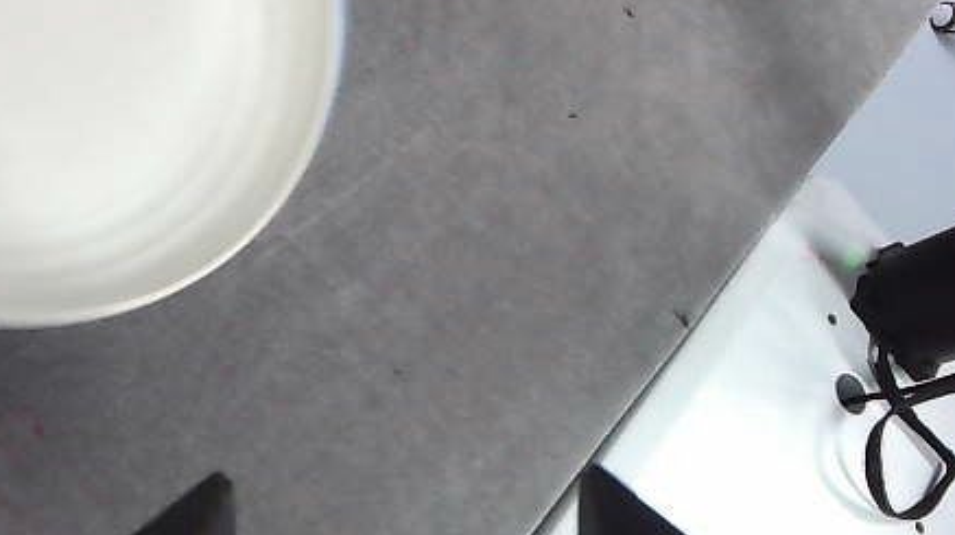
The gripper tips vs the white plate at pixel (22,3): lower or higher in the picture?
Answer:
Lower
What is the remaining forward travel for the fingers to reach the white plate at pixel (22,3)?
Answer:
185mm
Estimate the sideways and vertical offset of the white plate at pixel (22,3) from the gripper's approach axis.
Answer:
Left by 111mm and up by 41mm
